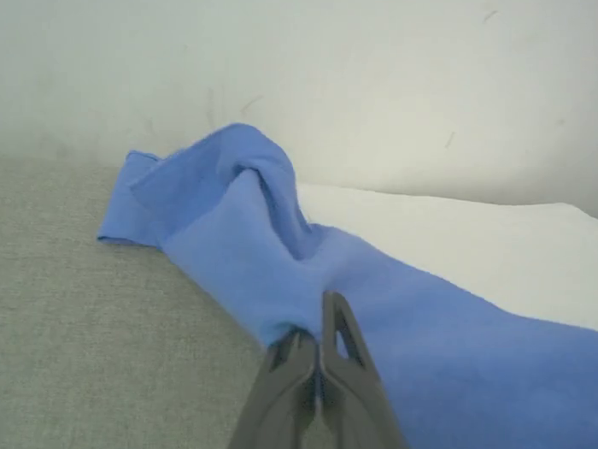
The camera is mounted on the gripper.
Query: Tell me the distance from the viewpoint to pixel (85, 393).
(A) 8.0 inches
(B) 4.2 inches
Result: A
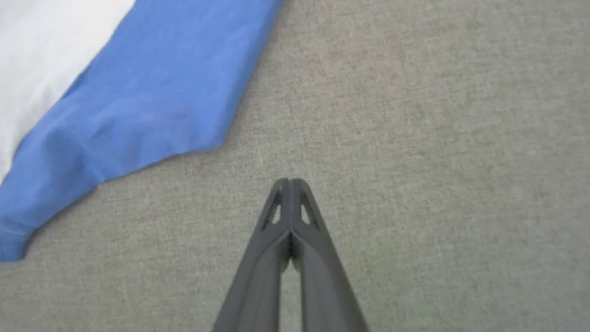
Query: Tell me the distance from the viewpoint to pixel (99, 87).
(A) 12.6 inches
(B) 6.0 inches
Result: B
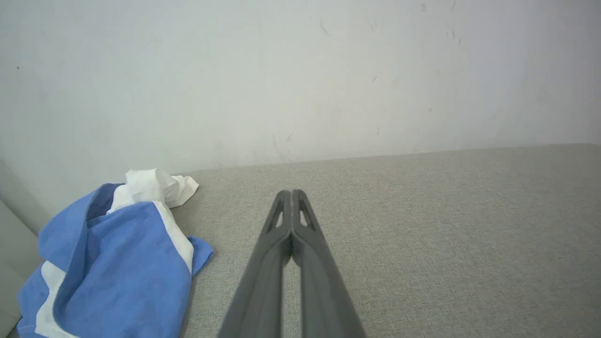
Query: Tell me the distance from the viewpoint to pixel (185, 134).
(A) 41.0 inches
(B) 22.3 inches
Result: B
